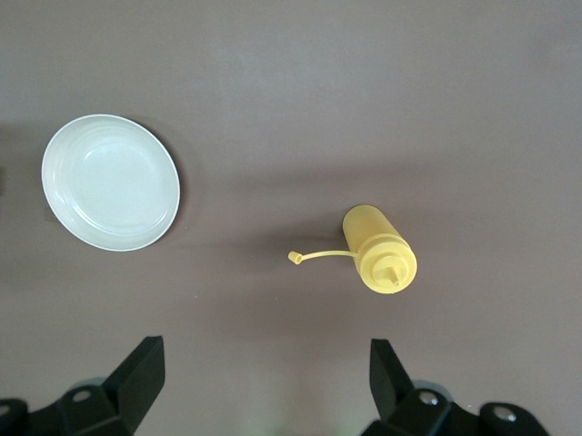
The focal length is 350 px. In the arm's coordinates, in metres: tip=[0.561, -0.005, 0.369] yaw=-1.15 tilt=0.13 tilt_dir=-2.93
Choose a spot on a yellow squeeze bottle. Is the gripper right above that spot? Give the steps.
Yellow squeeze bottle: at (385, 259)
Spot straight below the gripper: (290, 198)
Gap right in the image ≈ 0.098 m
Gap up in the image ≈ -0.026 m
Image right, in the arm's axes = (cos(yaw), sin(yaw)) = (cos(-1.15), sin(-1.15)) = (0.408, -0.913)
Image up, in the arm's axes = (-sin(yaw), cos(yaw)) = (0.913, 0.408)
Move = gap right × image right + gap up × image up = 0.098 × (0.408, -0.913) + (-0.026) × (0.913, 0.408) = (0.016, -0.100) m
Target = tip + move = (0.561, -0.005) + (0.016, -0.100) = (0.577, -0.105) m
Length of the move = √(0.016² + (-0.100)²) = 0.101 m
Lined up (within 0.02 m)? 0.101 ≥ 0.02, so no
